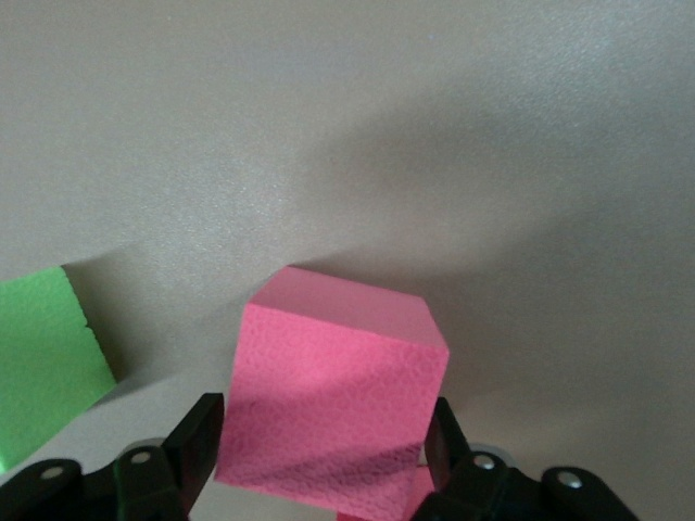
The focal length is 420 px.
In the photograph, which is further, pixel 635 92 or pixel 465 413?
pixel 465 413

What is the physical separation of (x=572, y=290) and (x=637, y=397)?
57mm

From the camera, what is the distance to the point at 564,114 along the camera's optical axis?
0.520 ft

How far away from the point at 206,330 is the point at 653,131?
0.20 metres

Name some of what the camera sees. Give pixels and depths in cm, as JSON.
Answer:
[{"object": "red cube", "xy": [331, 396], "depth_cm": 12.2}]

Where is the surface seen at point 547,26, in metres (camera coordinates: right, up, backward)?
(0.072, 0.088, -0.153)

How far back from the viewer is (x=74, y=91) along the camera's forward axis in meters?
0.17

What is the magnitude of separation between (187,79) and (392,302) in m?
0.12

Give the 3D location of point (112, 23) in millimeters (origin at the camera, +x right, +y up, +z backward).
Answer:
(-92, 93, -160)

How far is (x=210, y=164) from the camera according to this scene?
169 millimetres

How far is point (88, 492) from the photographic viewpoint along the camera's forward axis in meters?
0.10

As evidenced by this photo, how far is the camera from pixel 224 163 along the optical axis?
0.17m

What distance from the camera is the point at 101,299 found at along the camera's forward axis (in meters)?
0.18

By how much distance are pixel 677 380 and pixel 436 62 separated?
0.541 feet

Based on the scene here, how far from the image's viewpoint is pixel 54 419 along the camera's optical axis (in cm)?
15.3

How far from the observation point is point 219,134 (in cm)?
16.6

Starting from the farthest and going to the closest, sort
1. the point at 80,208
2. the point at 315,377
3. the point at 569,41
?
the point at 80,208 > the point at 569,41 > the point at 315,377

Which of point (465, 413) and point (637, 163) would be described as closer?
point (637, 163)
